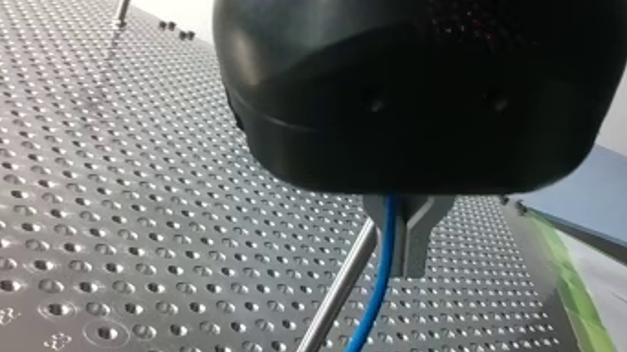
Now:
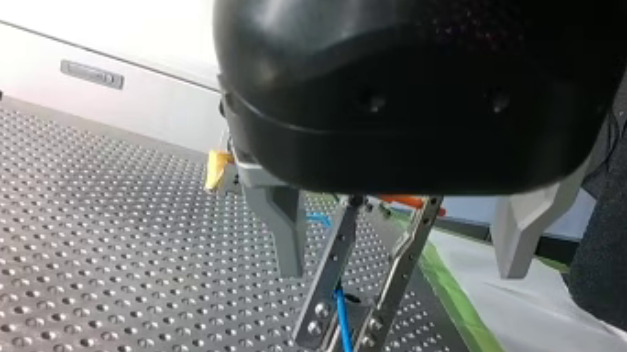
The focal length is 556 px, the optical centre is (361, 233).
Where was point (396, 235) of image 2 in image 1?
[528, 233]
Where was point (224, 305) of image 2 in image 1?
[332, 220]
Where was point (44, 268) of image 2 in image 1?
[187, 147]
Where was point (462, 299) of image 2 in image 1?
[583, 297]
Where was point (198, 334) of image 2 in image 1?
[300, 230]
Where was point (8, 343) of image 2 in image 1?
[138, 181]
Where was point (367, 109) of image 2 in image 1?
on the gripper
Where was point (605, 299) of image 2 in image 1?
out of view
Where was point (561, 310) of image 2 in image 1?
out of view
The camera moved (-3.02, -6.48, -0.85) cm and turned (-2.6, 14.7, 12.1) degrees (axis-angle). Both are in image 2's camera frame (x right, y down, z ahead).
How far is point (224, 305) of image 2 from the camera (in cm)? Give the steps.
Match in image 1: (332, 220)
Lens distortion: small
With the camera's turn undone = (332, 220) rotated by (2.6, -14.7, -12.1) degrees = (180, 216)
Disparity in y = 216 − 305 = -89 px
Pixels from centre = 216 − 233 = -17 px
Depth = (focal length × move down − pixels from centre × move ahead) ÷ disparity = (556 × (-6.48) − (-17) × (-0.85)) ÷ (-89) = (-3602.88 − 14.45) ÷ (-89) = -3617.33 ÷ (-89) = 40.6 cm
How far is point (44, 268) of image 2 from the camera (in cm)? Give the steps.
Match in image 1: (187, 147)
Lens distortion: small
With the camera's turn undone = (187, 147) rotated by (2.6, -14.7, -12.1) degrees = (-9, 168)
Disparity in y = 168 − 268 = -100 px
Pixels from centre = 168 − 233 = -65 px
Depth = (focal length × move down − pixels from centre × move ahead) ÷ disparity = (556 × (-6.48) − (-65) × (-0.85)) ÷ (-100) = (-3602.88 − 55.25) ÷ (-100) = -3658.13 ÷ (-100) = 36.6 cm
